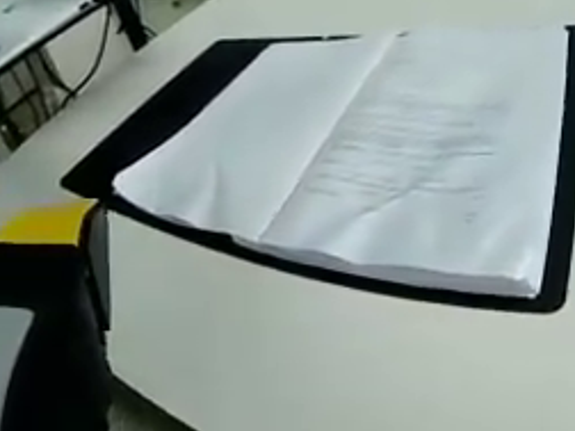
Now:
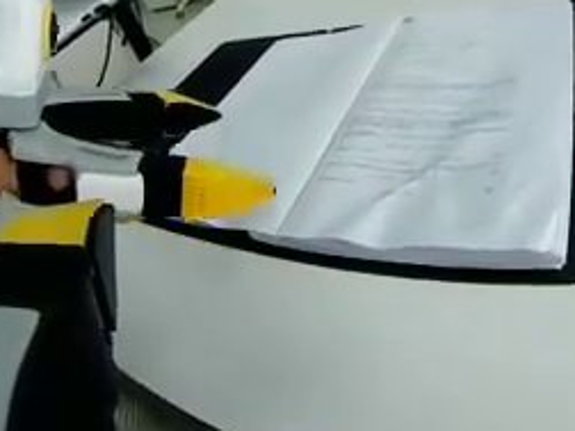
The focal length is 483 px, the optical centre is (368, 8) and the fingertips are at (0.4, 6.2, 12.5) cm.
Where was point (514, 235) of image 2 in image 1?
[491, 261]
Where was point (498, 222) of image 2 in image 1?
[477, 247]
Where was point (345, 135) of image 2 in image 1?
[333, 148]
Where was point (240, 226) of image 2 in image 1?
[224, 230]
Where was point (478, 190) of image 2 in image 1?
[459, 214]
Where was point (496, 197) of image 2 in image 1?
[477, 222]
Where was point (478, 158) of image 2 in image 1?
[461, 182]
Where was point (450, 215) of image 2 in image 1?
[430, 237]
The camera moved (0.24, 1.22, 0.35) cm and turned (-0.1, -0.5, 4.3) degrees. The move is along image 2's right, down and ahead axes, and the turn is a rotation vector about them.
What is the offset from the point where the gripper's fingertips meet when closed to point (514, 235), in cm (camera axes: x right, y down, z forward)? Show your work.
In image 1: (491, 261)
Lens distortion: too large to triangulate
Depth ≈ 23.4 cm
Right of the camera ≈ 7.9 cm
Down from the camera ≈ 12.4 cm
Offset = (right, down, depth) - fingertips = (7.9, 12.4, 23.4) - (0.4, 6.2, 12.5) = (7.5, 6.2, 10.9) cm
Between the fingers? no
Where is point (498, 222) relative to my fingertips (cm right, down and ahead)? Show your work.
In image 1: (477, 247)
Lens distortion: too large to triangulate
Depth ≈ 24.6 cm
Right of the camera ≈ 7.3 cm
Down from the camera ≈ 12.1 cm
Offset = (right, down, depth) - fingertips = (7.3, 12.1, 24.6) - (0.4, 6.2, 12.5) = (6.9, 5.9, 12.1) cm
Between the fingers? no
